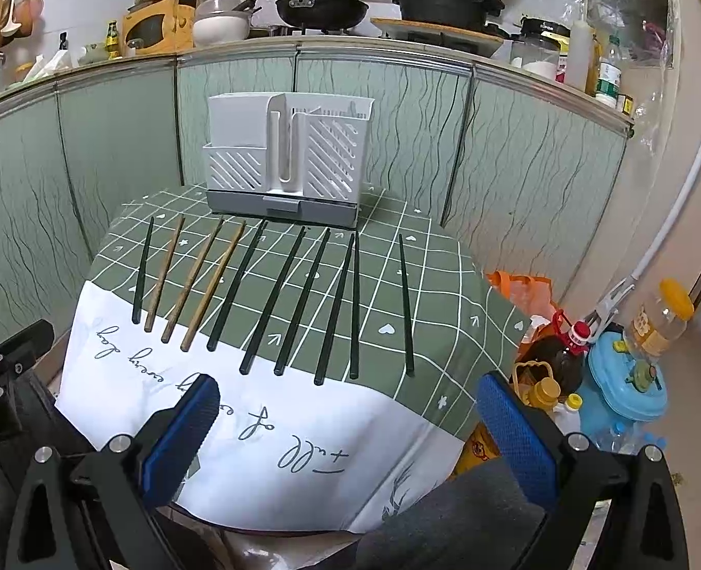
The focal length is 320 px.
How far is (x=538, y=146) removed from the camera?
0.62m

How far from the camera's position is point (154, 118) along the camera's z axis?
774 millimetres

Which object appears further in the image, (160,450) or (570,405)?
(570,405)

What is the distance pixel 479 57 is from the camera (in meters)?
0.56

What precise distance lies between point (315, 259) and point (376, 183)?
52.0cm

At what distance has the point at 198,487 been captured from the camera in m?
0.17

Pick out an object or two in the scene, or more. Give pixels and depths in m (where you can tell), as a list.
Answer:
- blue container (628,379)
- white slotted utensil holder (290,155): 0.408 m
- green checked cloth (432,291): 0.364 m

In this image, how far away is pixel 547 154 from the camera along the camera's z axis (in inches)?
24.51

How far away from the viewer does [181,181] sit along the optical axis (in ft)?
3.31

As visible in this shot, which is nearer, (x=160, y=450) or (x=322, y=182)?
(x=160, y=450)

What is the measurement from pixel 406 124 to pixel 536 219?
41.9 centimetres

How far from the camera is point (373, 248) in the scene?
1.395 feet

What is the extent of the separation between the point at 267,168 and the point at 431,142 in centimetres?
47.7

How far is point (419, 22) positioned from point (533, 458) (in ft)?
3.60

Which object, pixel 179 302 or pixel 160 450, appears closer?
pixel 160 450

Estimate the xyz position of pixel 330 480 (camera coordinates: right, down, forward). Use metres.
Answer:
(-0.016, 0.159, 0.223)

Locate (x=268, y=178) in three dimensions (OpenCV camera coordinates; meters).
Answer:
(-0.118, -0.155, 0.434)

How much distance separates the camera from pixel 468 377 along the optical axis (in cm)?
32.7
